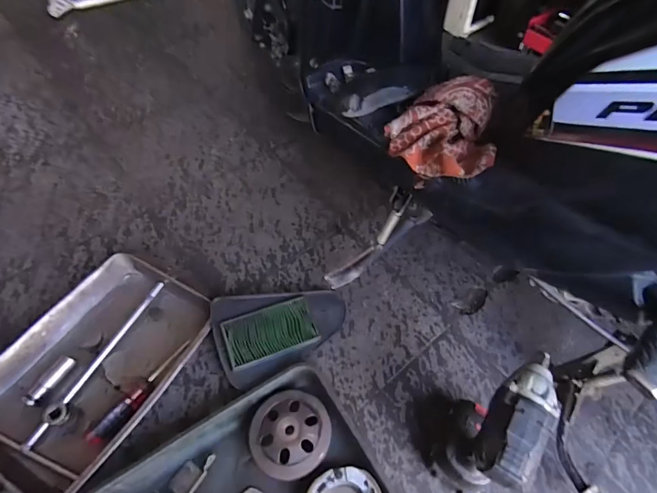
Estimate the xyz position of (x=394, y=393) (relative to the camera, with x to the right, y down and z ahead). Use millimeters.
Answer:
(110, 241, 625)

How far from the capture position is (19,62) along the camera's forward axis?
115.0 cm

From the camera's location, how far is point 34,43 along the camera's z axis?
1.20 meters

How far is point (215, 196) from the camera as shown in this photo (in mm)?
871

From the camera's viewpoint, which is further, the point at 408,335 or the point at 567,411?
the point at 408,335

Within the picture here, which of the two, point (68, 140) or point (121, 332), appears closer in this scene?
point (121, 332)

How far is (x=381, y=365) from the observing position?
0.65m

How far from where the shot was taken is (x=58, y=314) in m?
0.68

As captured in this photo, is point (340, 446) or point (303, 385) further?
point (303, 385)

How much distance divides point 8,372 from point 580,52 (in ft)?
2.85

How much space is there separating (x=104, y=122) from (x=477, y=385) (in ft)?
3.43

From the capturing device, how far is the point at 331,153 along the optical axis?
891 millimetres

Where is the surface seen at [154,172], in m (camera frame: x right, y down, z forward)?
(-0.390, -0.168, 0.905)

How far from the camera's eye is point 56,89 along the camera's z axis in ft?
3.53

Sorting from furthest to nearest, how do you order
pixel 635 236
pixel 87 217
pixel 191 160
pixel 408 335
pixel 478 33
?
pixel 478 33 → pixel 191 160 → pixel 87 217 → pixel 408 335 → pixel 635 236

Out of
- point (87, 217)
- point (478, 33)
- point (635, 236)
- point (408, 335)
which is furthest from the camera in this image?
point (478, 33)

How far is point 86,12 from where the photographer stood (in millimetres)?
1263

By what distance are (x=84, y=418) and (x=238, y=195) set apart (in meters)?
0.48

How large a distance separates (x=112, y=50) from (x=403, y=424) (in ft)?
4.16

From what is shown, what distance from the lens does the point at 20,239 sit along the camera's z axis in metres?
0.81

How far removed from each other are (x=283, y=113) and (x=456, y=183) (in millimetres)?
691

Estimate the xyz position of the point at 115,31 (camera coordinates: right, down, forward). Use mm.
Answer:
(-638, -653, 1220)

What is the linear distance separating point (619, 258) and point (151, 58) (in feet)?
4.15
